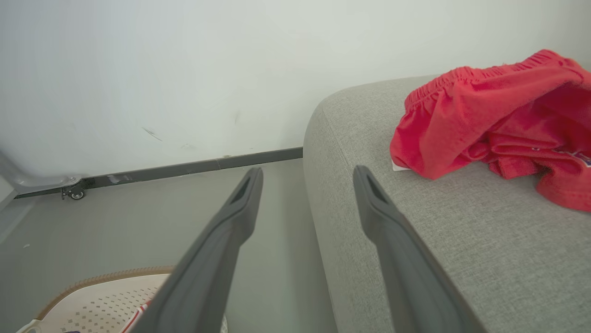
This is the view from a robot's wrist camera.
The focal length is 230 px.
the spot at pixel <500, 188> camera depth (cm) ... 20.0
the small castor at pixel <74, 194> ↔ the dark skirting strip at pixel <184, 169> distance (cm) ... 37.9
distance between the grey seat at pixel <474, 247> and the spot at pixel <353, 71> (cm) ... 60.4
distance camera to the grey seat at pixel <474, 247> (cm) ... 17.5
